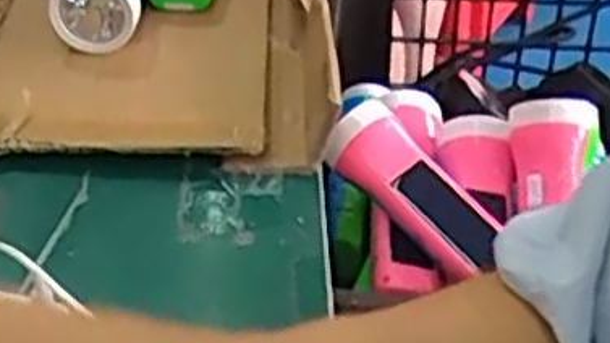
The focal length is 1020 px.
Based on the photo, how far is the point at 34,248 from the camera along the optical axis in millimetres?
496

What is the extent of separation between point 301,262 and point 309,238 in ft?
0.053

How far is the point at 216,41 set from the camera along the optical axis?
629mm

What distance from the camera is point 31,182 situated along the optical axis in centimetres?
52.9

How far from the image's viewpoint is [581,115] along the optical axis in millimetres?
657

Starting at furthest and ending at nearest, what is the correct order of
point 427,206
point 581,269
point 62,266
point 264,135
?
1. point 427,206
2. point 264,135
3. point 62,266
4. point 581,269

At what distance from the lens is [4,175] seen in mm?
532

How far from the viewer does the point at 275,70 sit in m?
0.608

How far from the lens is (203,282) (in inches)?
19.25

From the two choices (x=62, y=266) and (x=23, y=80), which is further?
(x=23, y=80)

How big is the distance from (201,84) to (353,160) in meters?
0.113

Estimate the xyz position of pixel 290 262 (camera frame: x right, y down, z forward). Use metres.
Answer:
(-0.007, 0.044, 0.496)

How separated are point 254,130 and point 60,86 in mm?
118

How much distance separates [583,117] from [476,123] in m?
0.069

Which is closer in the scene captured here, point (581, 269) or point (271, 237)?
point (581, 269)

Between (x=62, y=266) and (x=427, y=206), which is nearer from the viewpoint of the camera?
(x=62, y=266)

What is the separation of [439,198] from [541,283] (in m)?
0.314

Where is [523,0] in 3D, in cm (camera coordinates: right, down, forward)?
(18.4, -14.6, 88.9)

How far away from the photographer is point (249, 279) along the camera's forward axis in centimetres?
49.1

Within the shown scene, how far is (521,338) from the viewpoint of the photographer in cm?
34.0

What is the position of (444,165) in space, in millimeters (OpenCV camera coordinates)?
(91, -4, 693)

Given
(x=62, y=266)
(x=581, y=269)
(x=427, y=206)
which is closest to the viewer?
(x=581, y=269)

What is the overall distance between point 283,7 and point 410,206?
14.9cm
